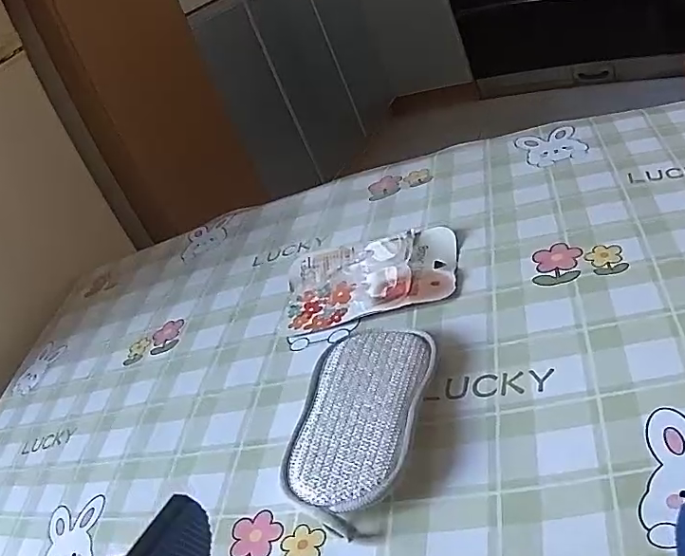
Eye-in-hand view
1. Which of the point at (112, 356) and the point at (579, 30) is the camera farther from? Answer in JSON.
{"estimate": "point at (579, 30)"}
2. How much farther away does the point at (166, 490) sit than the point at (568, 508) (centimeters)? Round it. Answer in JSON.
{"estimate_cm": 14}
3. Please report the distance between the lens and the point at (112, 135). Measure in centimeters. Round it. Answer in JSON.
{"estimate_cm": 97}
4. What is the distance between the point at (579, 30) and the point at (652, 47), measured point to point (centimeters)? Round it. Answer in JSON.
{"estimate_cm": 27}
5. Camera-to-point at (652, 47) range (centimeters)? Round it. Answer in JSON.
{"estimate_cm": 178}
